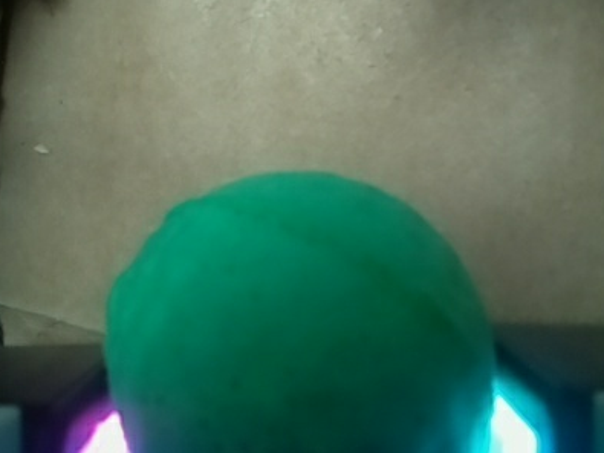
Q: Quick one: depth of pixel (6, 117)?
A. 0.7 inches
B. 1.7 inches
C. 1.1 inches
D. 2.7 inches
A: D.
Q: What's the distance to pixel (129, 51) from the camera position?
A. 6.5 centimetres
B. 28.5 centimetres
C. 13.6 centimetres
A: A.
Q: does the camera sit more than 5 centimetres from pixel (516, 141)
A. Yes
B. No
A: A.
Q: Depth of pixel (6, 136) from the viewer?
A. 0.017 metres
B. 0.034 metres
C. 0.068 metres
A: C.
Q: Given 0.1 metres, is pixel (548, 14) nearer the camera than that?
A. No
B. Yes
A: B.
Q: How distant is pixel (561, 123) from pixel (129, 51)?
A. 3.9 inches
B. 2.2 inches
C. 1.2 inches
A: B.
